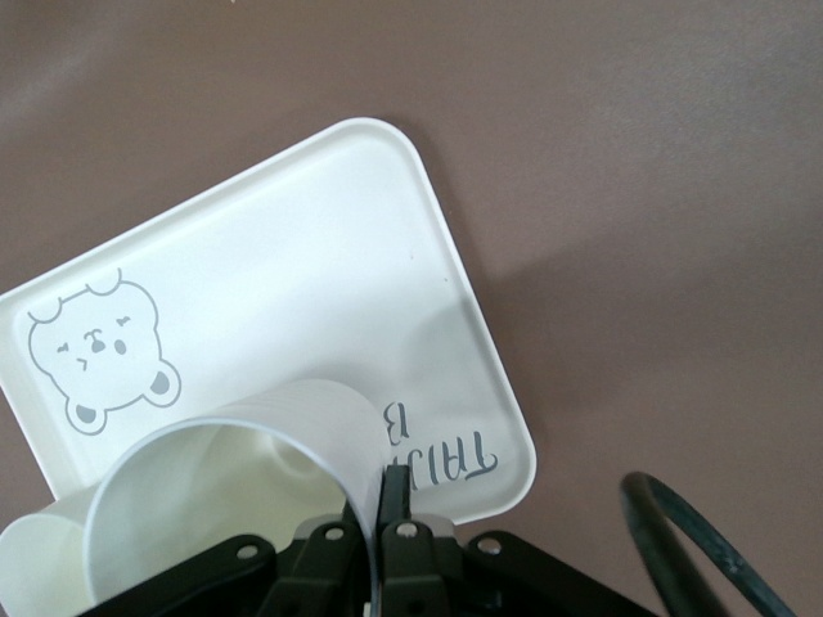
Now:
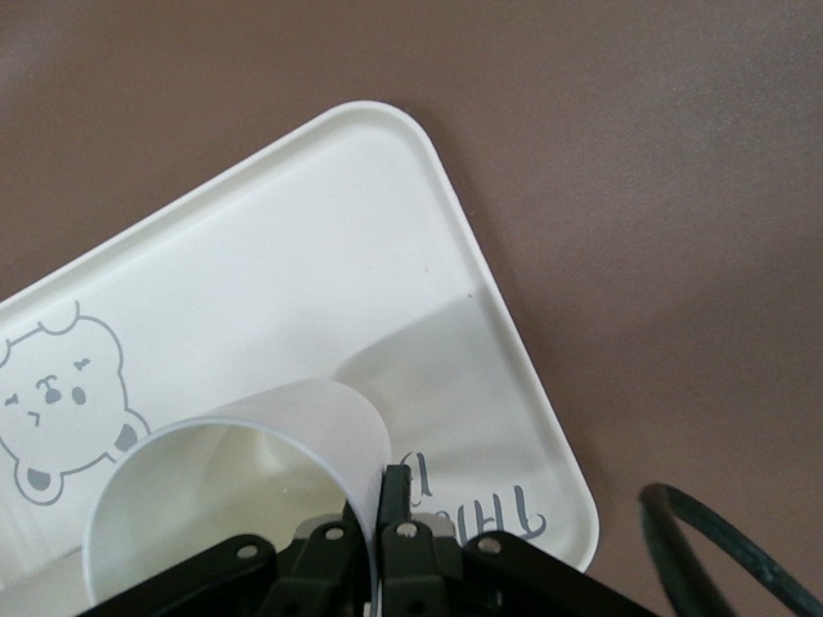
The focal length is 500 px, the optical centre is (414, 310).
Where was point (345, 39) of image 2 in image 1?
[351, 61]
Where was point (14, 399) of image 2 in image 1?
[65, 347]
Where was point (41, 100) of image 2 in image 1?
[91, 96]
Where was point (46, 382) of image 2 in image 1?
[93, 334]
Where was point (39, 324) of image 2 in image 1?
[86, 286]
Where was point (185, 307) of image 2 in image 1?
[212, 278]
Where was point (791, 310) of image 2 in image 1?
[694, 303]
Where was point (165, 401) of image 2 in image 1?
[193, 354]
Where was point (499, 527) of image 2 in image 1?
[460, 463]
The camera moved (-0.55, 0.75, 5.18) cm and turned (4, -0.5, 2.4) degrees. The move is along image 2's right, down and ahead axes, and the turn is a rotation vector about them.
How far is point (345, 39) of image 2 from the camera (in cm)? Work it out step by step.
In image 1: (351, 61)
Lens distortion: small
Corrected for the turn = (351, 61) rotated by (-4, 0.5, -2.4) degrees = (348, 106)
Parallax in y = 106 - 39 = 67 px
Pixels from centre = 106 - 310 = -204 px
Depth = (focal length * move down - pixels from centre * move ahead) / parallax = (500 * 0.75 - (-204) * 5.18) / 67 = (375 - (-1056.72)) / 67 = 1431.72 / 67 = 21.4 cm
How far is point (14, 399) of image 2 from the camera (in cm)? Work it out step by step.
In image 1: (65, 347)
Lens distortion: small
Corrected for the turn = (65, 347) rotated by (-4, 0.5, -2.4) degrees = (71, 397)
Parallax in x = 71 - 14 = 57 px
Pixels from centre = 71 - 414 = -343 px
Depth = (focal length * move right - pixels from centre * move ahead) / parallax = (500 * (-0.55) - (-343) * 5.18) / 57 = (-275 - (-1776.74)) / 57 = 1501.74 / 57 = 26.3 cm
